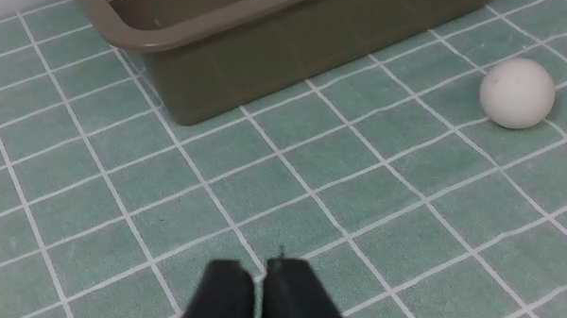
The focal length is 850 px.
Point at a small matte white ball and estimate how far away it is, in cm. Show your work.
Pixel: (518, 91)
Edge pixels: (491, 120), (543, 68)
Span in the image = √((543 − 491)² + (120 − 68)²) = 74 px
Real span ≈ 4.1 cm
Distance = focal length × real span ÷ span in the image = 850 × 4.1 ÷ 74 = 47.1 cm
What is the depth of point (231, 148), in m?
0.512
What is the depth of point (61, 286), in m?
0.446
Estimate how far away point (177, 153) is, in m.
0.514
